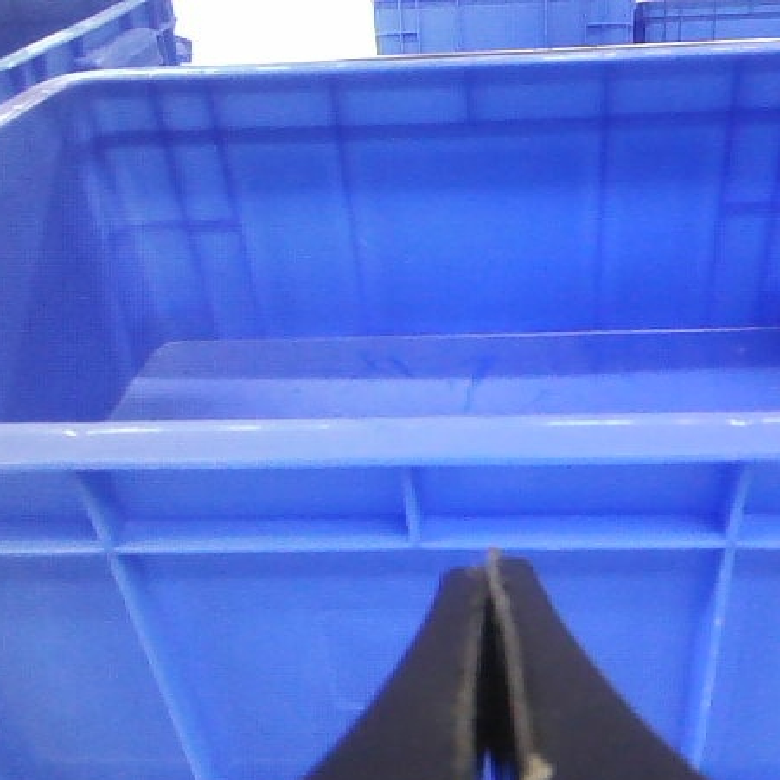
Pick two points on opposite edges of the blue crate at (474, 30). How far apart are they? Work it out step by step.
Actual size ≈ 42.0 cm
Edge pixels: (376, 27), (632, 27)
Apparent size = 632 − 376 = 256 px
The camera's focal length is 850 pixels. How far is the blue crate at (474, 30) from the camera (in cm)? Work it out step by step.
Distance from the camera = focal length × actual size / apparent size = 850 × 42.0 / 256 = 139.5 cm
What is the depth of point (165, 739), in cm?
23.9
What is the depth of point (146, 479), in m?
0.182
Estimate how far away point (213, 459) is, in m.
0.173
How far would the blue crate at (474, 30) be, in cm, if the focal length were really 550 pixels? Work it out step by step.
Distance from the camera = focal length × actual size / apparent size = 550 × 42.0 / 256 = 90.2 cm
